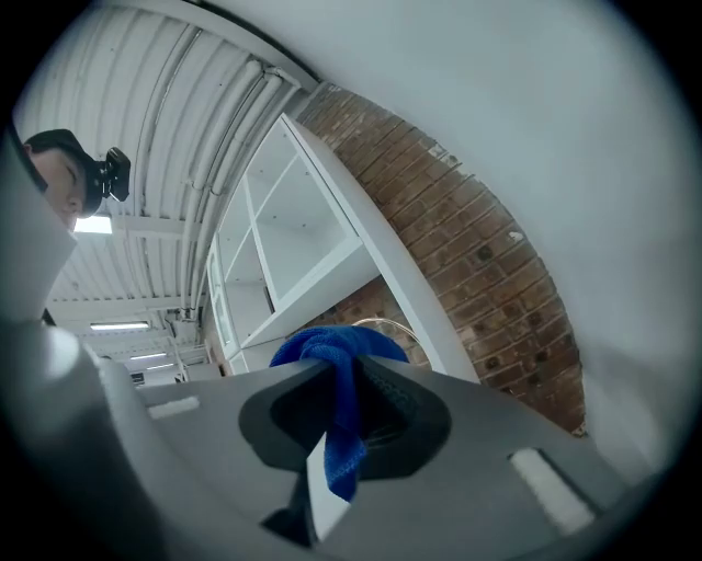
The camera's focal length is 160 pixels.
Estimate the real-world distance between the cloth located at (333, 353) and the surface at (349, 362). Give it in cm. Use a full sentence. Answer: The cloth located at (333, 353) and the surface at (349, 362) sit about 1.1 cm from each other.
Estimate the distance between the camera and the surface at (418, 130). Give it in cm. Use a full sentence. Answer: Measured from the camera, the surface at (418, 130) is 47.6 cm away.
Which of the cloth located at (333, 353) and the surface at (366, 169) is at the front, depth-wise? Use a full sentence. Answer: Between the cloth located at (333, 353) and the surface at (366, 169), the one closer to the camera is the cloth located at (333, 353).
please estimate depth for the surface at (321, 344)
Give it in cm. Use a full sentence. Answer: The surface at (321, 344) has a depth from the camera of 10.6 cm.
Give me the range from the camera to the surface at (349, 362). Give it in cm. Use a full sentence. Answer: From the viewpoint of this photo, the surface at (349, 362) is 9.8 cm away.
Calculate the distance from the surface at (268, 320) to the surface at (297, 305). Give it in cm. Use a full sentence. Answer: From the surface at (268, 320) to the surface at (297, 305) it is 12.7 cm.
